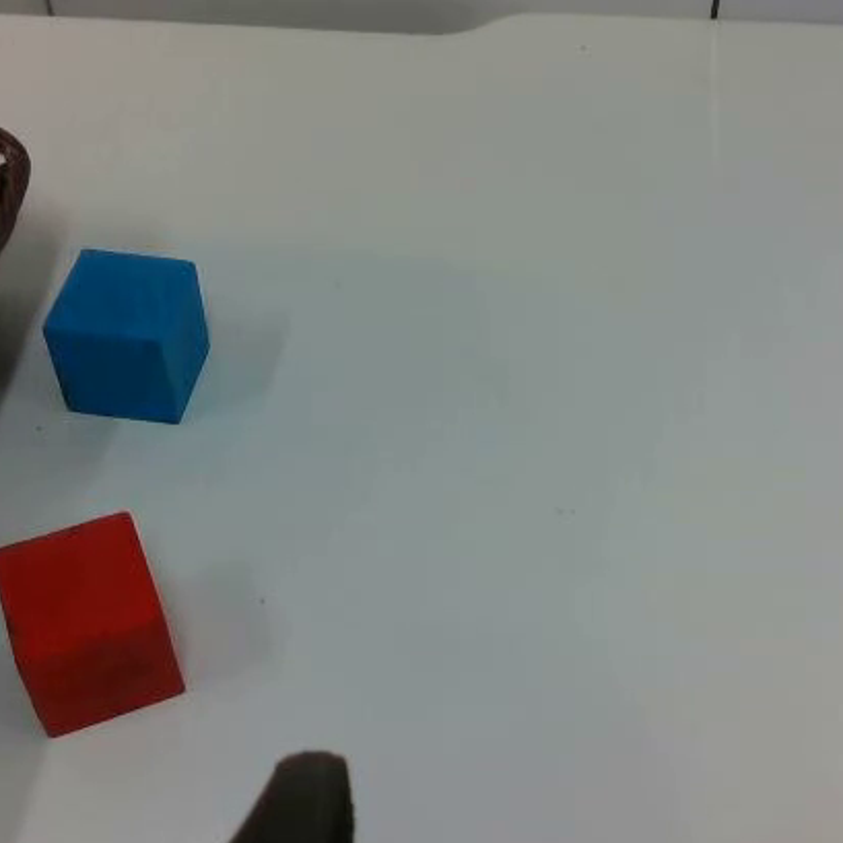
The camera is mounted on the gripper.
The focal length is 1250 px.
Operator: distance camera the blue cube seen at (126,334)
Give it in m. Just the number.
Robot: 0.49
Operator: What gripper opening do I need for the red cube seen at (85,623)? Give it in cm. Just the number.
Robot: 5
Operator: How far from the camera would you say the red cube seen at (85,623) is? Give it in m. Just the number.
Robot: 0.40
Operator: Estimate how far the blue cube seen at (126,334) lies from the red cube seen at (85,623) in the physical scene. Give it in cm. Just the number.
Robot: 14
